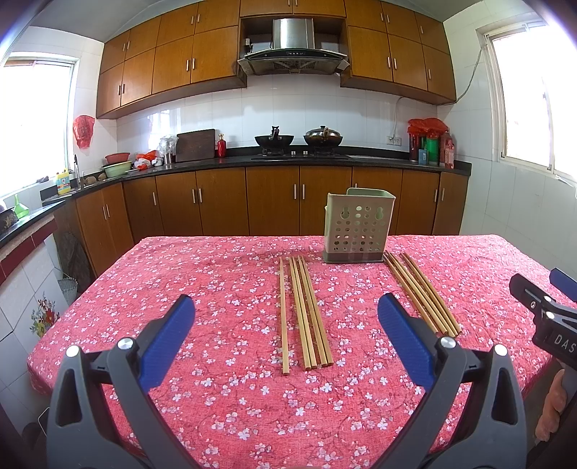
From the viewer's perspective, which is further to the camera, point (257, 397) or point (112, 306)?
point (112, 306)

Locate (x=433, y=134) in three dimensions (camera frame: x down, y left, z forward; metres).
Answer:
(-0.977, -1.419, 1.640)

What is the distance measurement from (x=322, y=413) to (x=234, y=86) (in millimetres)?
2263

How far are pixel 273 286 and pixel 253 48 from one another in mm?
2296

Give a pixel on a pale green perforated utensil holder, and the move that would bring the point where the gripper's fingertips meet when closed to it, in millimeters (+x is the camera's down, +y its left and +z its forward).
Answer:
(357, 230), offset (-44, -139, 293)

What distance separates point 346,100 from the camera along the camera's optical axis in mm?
1819

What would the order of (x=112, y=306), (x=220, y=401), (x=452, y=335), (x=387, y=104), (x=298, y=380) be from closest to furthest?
(x=220, y=401) → (x=298, y=380) → (x=452, y=335) → (x=112, y=306) → (x=387, y=104)

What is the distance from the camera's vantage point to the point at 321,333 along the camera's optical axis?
10.64 inches

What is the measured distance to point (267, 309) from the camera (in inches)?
12.74

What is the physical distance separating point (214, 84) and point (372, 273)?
2.002 m

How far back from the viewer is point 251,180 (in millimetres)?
1555

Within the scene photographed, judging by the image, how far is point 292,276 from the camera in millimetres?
402

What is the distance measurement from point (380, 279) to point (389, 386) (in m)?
0.226

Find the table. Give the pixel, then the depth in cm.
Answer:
(201,274), 41.0 cm

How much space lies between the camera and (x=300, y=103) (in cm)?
184.4

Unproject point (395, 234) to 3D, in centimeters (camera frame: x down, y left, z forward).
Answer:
(-0.7, -90.6, 170.9)

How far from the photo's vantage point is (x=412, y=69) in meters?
1.327

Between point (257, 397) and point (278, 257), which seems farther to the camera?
point (278, 257)

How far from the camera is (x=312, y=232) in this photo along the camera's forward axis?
1.708 metres
